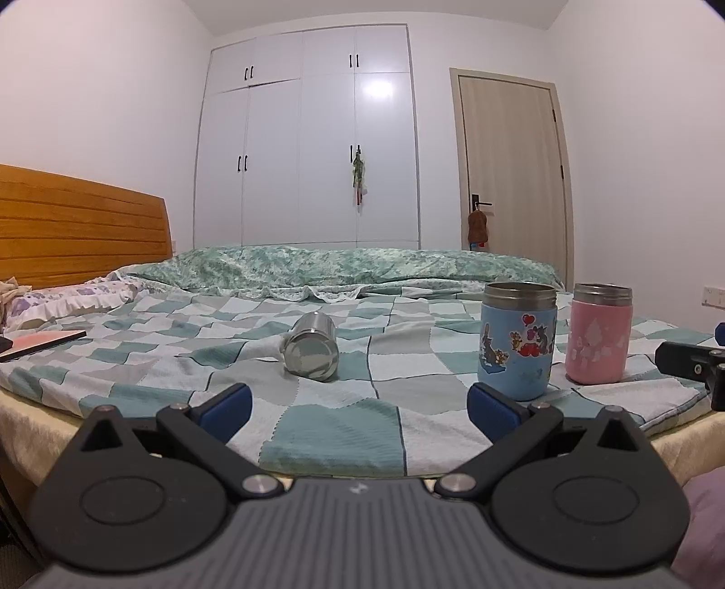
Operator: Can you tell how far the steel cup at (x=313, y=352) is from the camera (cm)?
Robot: 38.2
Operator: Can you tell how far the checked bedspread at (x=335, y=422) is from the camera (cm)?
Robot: 26.5
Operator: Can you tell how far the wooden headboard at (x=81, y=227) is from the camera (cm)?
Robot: 116.6
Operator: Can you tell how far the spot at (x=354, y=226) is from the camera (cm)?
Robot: 231.0
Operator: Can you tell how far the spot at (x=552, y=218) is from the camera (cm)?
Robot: 219.6
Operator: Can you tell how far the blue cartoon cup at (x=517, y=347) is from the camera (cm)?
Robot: 29.1
